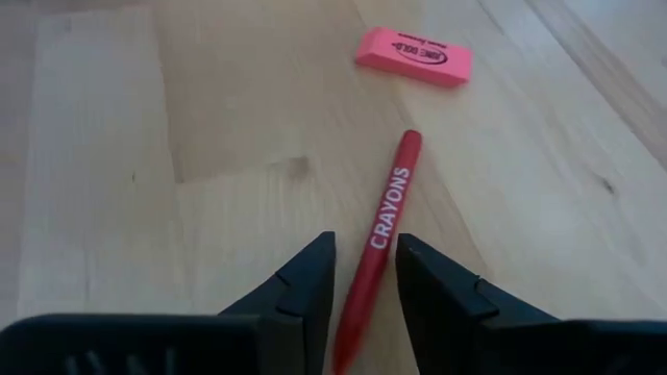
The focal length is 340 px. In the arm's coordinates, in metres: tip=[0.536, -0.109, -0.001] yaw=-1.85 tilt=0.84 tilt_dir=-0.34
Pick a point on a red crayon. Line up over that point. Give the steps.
Red crayon: at (376, 245)
Spot straight below the gripper: (367, 249)
Gap right in the image ≈ 0.001 m
Gap up in the image ≈ -0.001 m
Image right, in the arm's axes = (cos(yaw), sin(yaw)) = (cos(-1.85), sin(-1.85)) = (-0.276, -0.961)
Image up, in the arm's axes = (-sin(yaw), cos(yaw)) = (0.961, -0.276)
Move = gap right × image right + gap up × image up = 0.001 × (-0.276, -0.961) + (-0.001) × (0.961, -0.276) = (-0.001, -0.001) m
New position = tip + move = (0.536, -0.109) + (-0.001, -0.001) = (0.535, -0.110) m
Distance to move = √((-0.001)² + (-0.001)²) = 0.001 m
Lined up before the move (within 0.02 m)? 0.001 < 0.02, so yes
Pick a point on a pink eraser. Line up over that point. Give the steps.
Pink eraser: at (413, 56)
Spot straight below the gripper: (367, 249)
Gap right in the image ≈ 0.021 m
Gap up in the image ≈ 0.081 m
Image right, in the arm's axes = (cos(yaw), sin(yaw)) = (cos(-1.85), sin(-1.85)) = (-0.276, -0.961)
Image up, in the arm's axes = (-sin(yaw), cos(yaw)) = (0.961, -0.276)
Move = gap right × image right + gap up × image up = 0.021 × (-0.276, -0.961) + 0.081 × (0.961, -0.276) = (0.072, -0.043) m
New position = tip + move = (0.536, -0.109) + (0.072, -0.043) = (0.608, -0.152) m
Distance to move = √(0.072² + (-0.043)²) = 0.084 m
Lined up before the move (within 0.02 m)? 0.084 ≥ 0.02, so no
